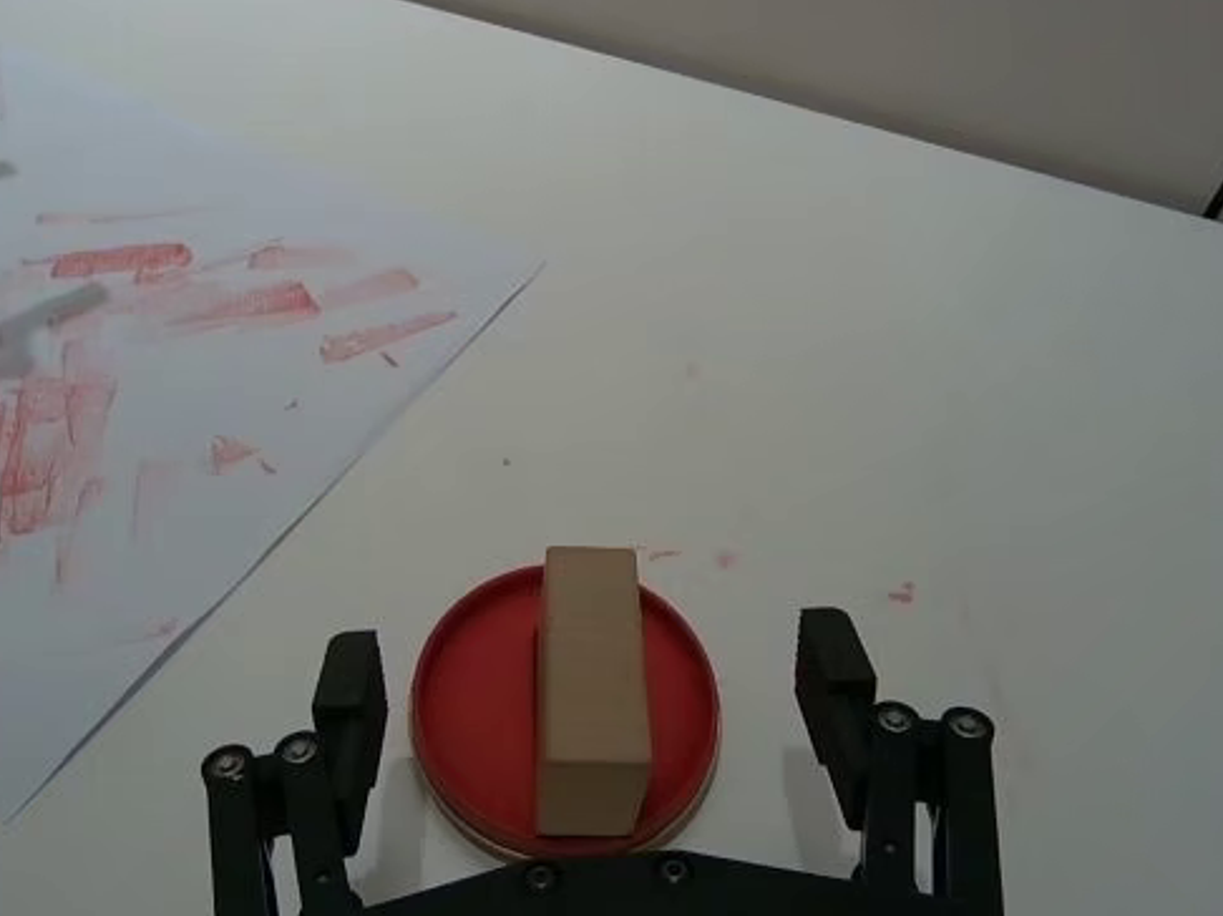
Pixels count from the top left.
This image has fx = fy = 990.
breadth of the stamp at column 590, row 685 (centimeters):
2.0
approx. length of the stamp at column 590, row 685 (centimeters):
5.5
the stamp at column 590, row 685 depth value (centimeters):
18.0
